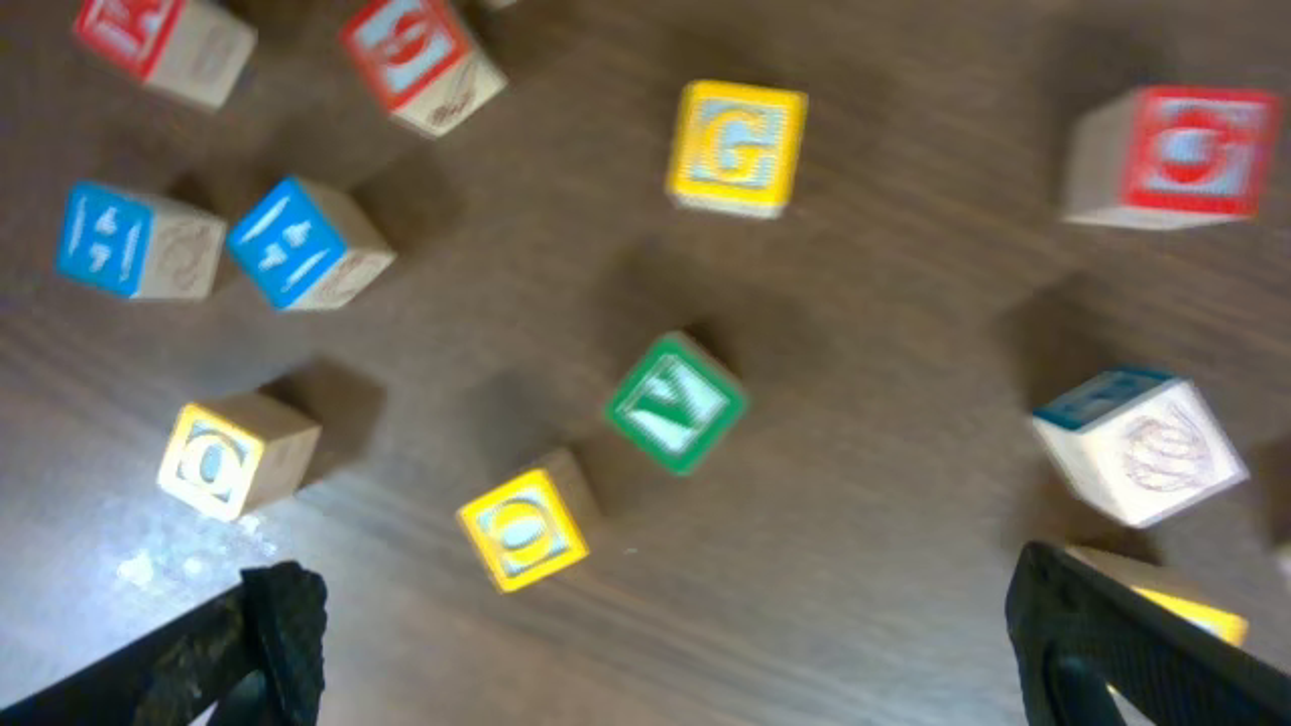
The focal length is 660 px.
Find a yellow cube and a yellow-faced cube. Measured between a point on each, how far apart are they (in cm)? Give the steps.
Yellow cube: at (517, 523), depth ≈ 19.9 cm
Yellow-faced cube: at (737, 140), depth ≈ 18.3 cm
Gap in the image plane ≈ 12.8 cm
Depth gap = 19.9 − 18.3 = 1.6 cm
Straight-line distance = √(gap in the image plane² + depth gap²) = √(12.8² + 1.6²) = 12.9 cm
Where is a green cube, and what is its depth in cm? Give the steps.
Pixel: (678, 404)
Edges: (641, 446), (713, 361)
Size in pixels = √((713 − 641)² + (446 − 361)²) = 111 px
True size ≈ 3.2 cm
Distance = focal length × true size ÷ size in pixels = 660 × 3.2 ÷ 111 = 19.0 cm
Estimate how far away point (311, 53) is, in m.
0.23
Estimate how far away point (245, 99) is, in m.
0.24
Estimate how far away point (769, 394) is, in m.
0.22
